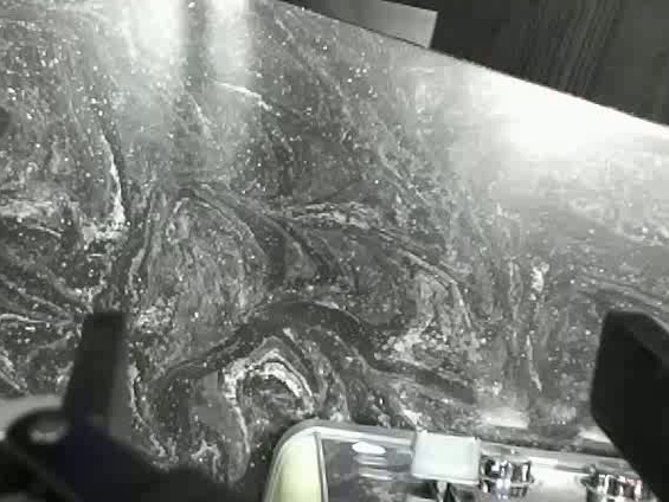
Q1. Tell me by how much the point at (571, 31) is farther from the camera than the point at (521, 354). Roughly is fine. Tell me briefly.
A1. Estimated 38 in.

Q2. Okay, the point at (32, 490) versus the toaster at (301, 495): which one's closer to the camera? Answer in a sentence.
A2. The point at (32, 490) is the nearer one.

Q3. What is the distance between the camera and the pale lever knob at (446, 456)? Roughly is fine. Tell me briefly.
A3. Approximately 17 in.

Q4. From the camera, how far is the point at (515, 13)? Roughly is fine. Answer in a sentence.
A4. It's about 58 in away.

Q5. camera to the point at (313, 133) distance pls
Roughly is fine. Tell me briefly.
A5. 19 in, roughly.

